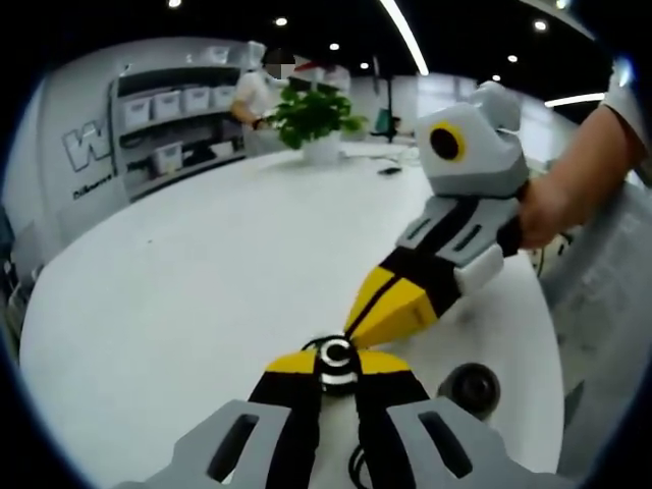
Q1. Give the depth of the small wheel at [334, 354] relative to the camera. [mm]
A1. 125

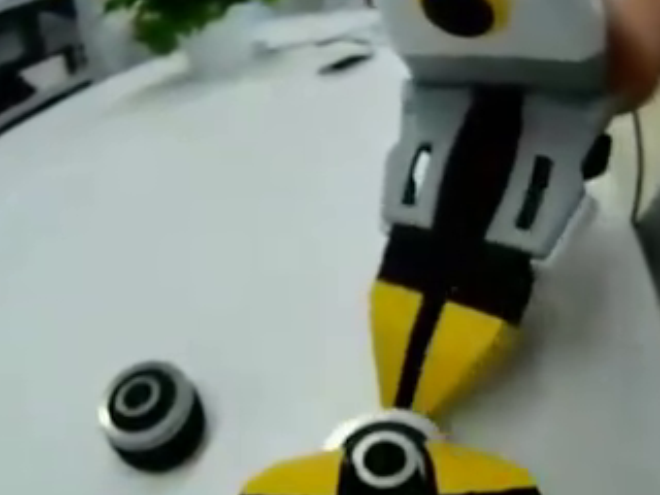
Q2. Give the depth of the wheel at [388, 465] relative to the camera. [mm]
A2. 123

